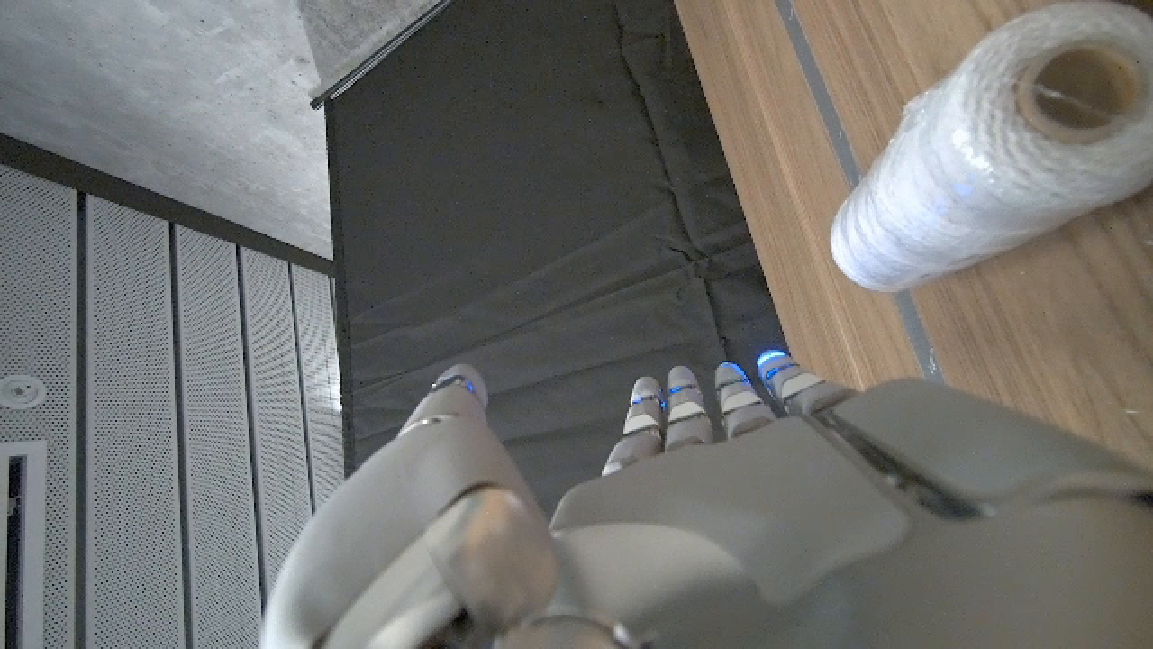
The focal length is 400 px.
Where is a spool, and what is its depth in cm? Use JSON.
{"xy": [982, 166], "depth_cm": 10.1}
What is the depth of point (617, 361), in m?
0.664
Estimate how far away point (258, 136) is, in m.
1.149
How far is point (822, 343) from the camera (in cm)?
36.9
